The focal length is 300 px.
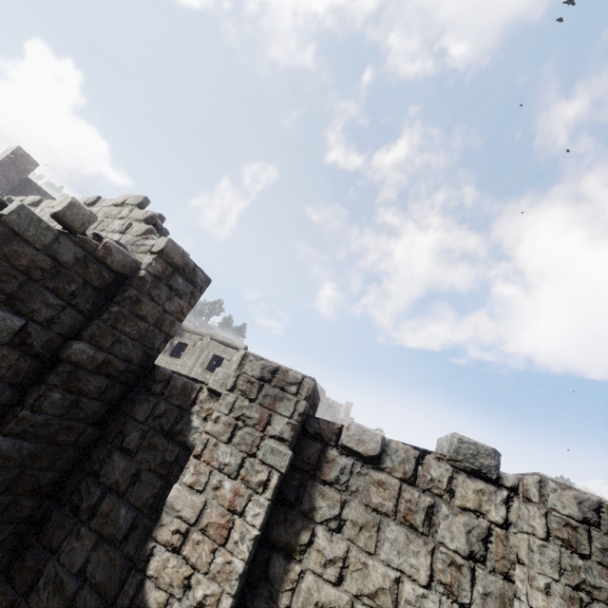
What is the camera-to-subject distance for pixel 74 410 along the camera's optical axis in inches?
183

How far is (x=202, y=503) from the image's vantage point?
3.96 metres

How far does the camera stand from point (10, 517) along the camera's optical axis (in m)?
4.18

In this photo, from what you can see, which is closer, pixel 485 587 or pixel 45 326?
pixel 485 587

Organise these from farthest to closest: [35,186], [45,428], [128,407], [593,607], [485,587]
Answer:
[35,186]
[128,407]
[45,428]
[485,587]
[593,607]

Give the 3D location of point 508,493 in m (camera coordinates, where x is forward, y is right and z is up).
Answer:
(3.99, 2.69, -2.49)

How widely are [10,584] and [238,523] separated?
3.32 metres

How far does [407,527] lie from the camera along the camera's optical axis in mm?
3926

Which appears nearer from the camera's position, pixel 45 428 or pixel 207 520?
pixel 207 520

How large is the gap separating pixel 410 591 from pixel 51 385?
5.42 metres

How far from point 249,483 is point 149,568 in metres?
1.46

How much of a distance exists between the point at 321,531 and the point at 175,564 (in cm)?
183

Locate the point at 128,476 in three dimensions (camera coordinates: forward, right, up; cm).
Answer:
(462, -266, -262)

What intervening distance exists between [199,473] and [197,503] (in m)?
0.35

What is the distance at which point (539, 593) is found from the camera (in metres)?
3.21

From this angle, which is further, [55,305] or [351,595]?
[55,305]

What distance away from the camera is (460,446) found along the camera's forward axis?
14.0ft

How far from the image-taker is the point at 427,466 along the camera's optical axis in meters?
4.24

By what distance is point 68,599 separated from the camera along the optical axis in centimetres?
395

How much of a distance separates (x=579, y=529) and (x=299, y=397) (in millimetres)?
3547

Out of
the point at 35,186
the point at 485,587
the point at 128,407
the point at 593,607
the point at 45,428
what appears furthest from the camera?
the point at 35,186

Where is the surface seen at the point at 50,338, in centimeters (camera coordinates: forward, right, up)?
(449, -374, -51)

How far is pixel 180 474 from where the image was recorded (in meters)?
4.55
